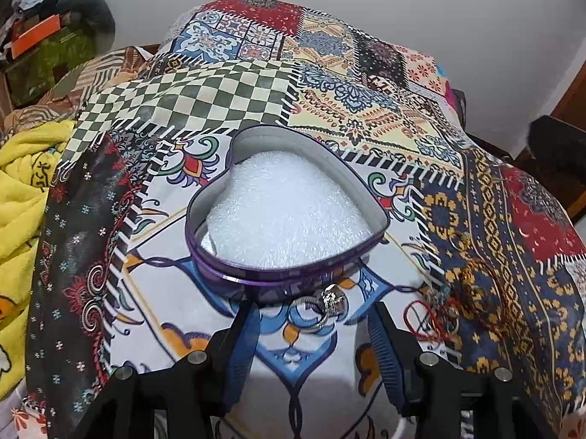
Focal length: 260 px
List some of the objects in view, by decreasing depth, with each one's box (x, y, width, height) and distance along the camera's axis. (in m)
- silver ring: [449, 231, 23, 20]; 0.204 m
- white foam sheet: [202, 151, 170, 118]; 0.135 m
- purple heart-shaped box: [185, 125, 205, 179]; 0.104 m

